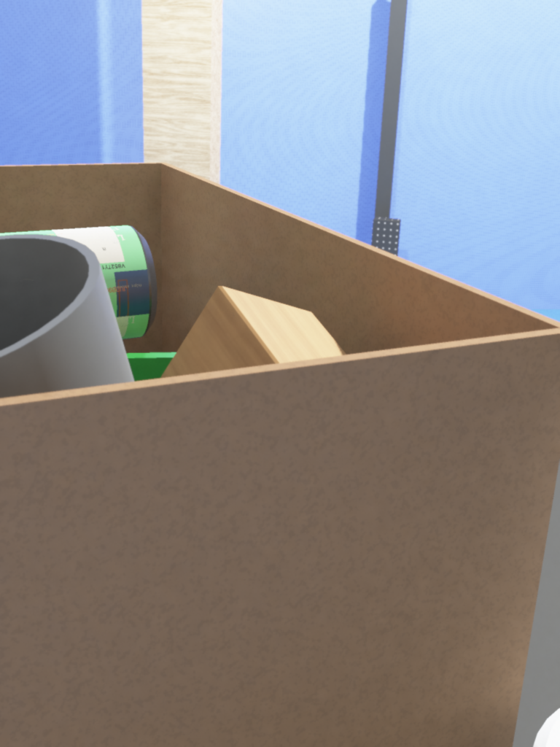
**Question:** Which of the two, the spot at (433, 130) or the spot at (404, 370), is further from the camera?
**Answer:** the spot at (433, 130)

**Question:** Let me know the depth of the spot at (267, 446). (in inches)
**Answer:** 9.1 in

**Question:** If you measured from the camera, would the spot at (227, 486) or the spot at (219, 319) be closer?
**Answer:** the spot at (227, 486)

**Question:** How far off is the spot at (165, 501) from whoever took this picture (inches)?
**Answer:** 8.8 in

